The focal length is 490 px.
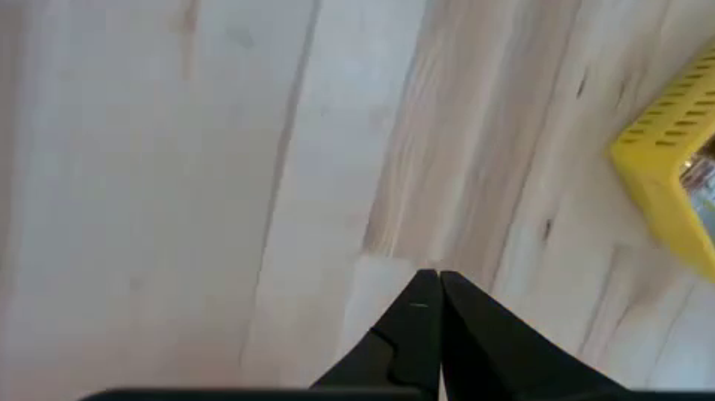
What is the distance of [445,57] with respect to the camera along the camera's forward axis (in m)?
0.217

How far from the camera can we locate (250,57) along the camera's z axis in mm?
195

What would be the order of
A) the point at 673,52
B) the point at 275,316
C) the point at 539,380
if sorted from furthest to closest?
1. the point at 673,52
2. the point at 275,316
3. the point at 539,380

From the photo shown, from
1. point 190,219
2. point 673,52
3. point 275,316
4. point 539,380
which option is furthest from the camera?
point 673,52

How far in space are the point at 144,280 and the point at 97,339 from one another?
0.102ft

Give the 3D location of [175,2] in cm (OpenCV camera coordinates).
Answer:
(-6.6, -7.3, 18.4)

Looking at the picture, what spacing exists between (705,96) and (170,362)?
27.8 cm

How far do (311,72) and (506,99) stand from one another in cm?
9.5

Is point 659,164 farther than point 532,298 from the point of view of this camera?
No

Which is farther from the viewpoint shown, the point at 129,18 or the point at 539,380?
the point at 129,18

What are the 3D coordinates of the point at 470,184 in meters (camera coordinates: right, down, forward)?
(0.056, -0.008, 0.237)

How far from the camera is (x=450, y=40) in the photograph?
0.215m

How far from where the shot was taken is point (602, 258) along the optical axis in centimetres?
27.3

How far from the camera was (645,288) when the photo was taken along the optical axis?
0.950 ft

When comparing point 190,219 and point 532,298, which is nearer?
point 190,219

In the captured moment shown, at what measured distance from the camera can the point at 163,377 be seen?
21.9 cm

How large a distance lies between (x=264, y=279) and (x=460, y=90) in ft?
0.408

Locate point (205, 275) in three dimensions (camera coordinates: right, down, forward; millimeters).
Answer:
(-65, 32, 213)

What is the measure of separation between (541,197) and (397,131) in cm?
8.9

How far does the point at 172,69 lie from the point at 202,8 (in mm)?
25

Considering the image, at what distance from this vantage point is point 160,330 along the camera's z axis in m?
0.213

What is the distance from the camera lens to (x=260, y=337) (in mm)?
227

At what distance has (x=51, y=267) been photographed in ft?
0.641
